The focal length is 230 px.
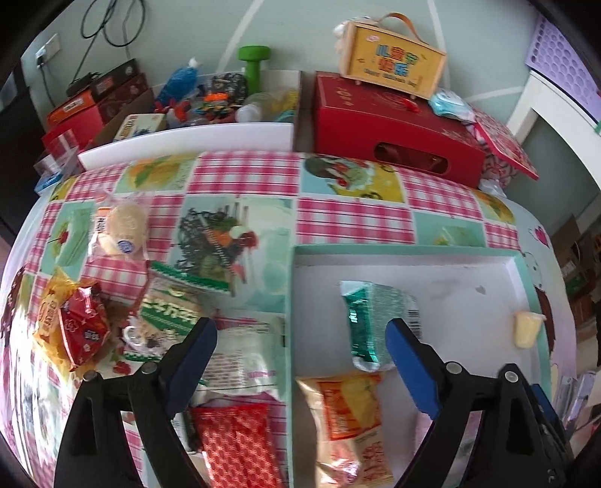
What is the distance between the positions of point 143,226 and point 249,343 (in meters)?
0.141

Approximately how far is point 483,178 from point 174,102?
74.5 centimetres

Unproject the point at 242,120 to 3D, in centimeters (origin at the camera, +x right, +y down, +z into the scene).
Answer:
(-9.0, -21.9, 31.3)

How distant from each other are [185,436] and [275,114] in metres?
0.463

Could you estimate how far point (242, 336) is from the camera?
157 millimetres

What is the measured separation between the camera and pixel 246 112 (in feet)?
1.013

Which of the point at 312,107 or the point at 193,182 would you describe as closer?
the point at 193,182

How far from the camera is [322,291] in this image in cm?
19.5

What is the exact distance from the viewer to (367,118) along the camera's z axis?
0.294 metres

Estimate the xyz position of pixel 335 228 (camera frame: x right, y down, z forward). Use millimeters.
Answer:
(35, -29, 223)

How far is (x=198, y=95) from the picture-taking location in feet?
1.278

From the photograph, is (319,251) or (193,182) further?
(193,182)

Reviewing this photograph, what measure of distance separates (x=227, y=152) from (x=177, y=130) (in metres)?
0.092

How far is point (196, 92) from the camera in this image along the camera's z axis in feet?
1.284

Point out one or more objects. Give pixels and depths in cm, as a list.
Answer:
- green packet (376, 323): 14.3 cm
- tray (406, 251): 19.5 cm

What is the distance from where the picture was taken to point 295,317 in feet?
0.597

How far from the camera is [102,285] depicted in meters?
0.178
